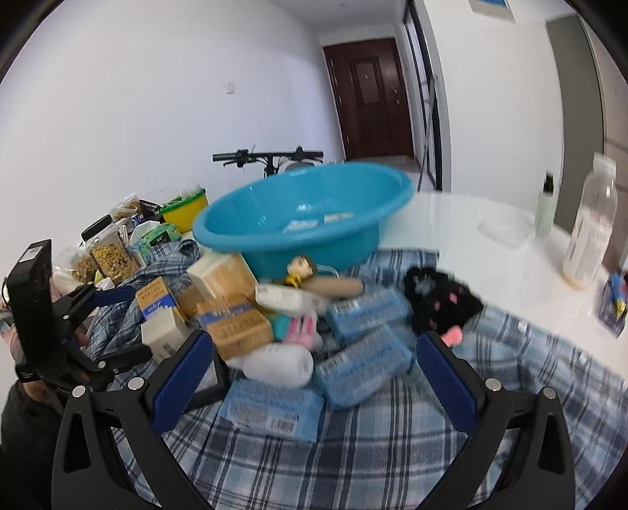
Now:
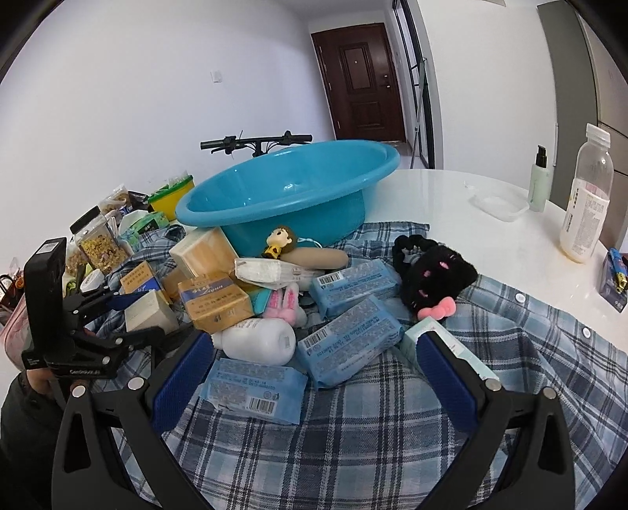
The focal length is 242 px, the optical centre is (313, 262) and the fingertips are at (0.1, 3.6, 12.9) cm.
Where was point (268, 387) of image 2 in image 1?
[288, 408]
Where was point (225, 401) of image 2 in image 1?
[246, 420]
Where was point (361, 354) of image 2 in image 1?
[375, 379]
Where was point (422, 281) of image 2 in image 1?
[433, 312]
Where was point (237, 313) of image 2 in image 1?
[259, 338]
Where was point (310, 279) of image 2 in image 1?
[326, 305]
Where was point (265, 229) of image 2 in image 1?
[284, 255]
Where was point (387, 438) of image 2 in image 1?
[395, 455]
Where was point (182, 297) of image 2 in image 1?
[201, 317]
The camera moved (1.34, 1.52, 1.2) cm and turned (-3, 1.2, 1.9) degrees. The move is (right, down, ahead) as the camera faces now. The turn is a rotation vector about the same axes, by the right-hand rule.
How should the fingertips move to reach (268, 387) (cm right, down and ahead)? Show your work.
Same point in image 1: (288, 408)
Lens distortion: too large to triangulate
Estimated depth ~ 15.2 cm
Right of the camera ~ -3.1 cm
Down from the camera ~ 8.8 cm
Offset = (right, down, depth) - fingertips = (-3.1, 8.8, 15.2) - (0.1, 3.6, 12.9) = (-3.2, 5.2, 2.3) cm
Between the fingers? no
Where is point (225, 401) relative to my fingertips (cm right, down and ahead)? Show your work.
Same point in image 1: (246, 420)
Lens distortion: too large to triangulate
Estimated depth ~ 15.1 cm
Right of the camera ~ -6.6 cm
Down from the camera ~ 10.5 cm
Offset = (right, down, depth) - fingertips = (-6.6, 10.5, 15.1) - (0.1, 3.6, 12.9) = (-6.7, 6.9, 2.2) cm
Between the fingers? no
